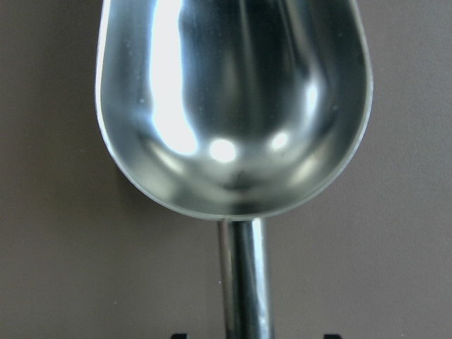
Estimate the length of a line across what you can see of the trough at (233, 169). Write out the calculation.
True size ≈ 8.6 cm
Opposite edges: (121, 169), (342, 169)
Size in the image = 342 − 121 = 221 px
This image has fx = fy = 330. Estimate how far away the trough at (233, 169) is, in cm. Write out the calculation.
Depth = focal length × true size ÷ size in the image = 330 × 8.6 ÷ 221 = 12.8 cm
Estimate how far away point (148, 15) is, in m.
0.13
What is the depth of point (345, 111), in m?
0.14
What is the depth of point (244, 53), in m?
0.14
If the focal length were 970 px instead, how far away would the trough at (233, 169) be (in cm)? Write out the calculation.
Depth = focal length × true size ÷ size in the image = 970 × 8.6 ÷ 221 = 37.7 cm
